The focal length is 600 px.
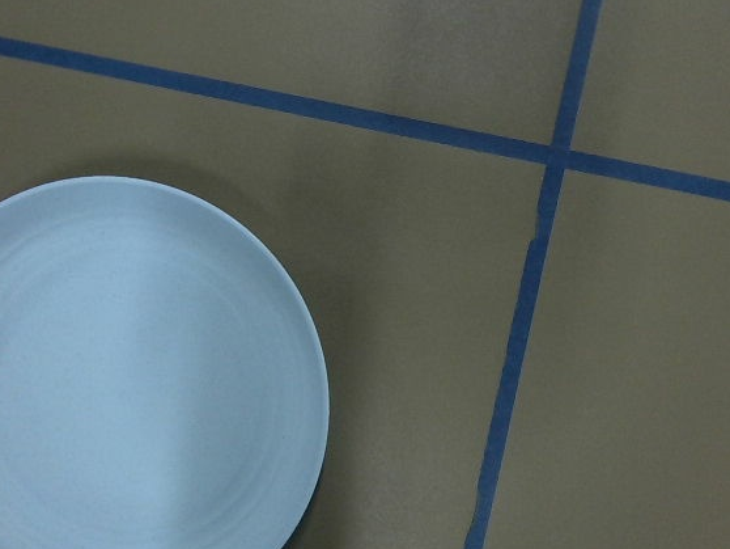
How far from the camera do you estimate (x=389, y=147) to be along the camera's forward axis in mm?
320

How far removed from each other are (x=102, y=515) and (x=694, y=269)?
13.23 inches

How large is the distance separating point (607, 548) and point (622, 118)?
22.6 centimetres

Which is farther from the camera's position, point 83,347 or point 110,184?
point 83,347

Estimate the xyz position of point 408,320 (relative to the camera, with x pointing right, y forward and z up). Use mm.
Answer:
(23, 324, -24)

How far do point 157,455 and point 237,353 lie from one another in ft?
0.226

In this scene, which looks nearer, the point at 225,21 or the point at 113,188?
the point at 113,188

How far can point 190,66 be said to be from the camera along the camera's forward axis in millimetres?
324

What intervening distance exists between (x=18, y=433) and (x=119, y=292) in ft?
0.298

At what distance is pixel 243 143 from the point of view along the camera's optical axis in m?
0.325

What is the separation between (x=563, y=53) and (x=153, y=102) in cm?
22.0

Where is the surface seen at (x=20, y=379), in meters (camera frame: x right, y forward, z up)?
(-0.184, 0.324, -0.056)

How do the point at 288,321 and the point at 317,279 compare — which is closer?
the point at 288,321

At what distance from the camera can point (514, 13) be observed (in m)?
0.314

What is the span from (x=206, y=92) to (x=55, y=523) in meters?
0.240

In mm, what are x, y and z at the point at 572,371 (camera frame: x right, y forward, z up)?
(109, 320, -51)

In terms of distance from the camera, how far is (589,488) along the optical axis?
322 mm

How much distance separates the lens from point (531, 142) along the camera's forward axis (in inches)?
12.46

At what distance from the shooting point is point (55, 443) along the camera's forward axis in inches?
12.76

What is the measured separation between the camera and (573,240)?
318 millimetres

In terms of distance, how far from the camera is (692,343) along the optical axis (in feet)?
1.041
